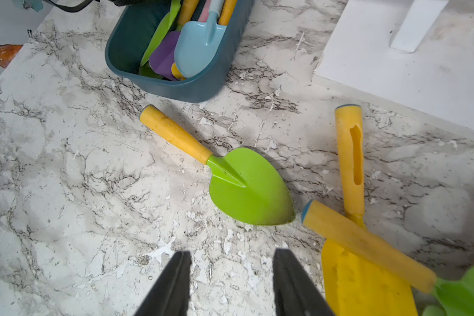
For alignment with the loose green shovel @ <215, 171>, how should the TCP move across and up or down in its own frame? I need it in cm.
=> 1.4 left; 7.3 down
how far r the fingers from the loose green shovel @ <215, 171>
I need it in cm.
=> 18.1
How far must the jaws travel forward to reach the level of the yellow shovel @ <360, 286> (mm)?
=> 67
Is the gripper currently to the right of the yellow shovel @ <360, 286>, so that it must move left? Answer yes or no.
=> No.
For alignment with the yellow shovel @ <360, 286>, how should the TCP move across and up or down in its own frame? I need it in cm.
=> 11.9 right; 11.8 down
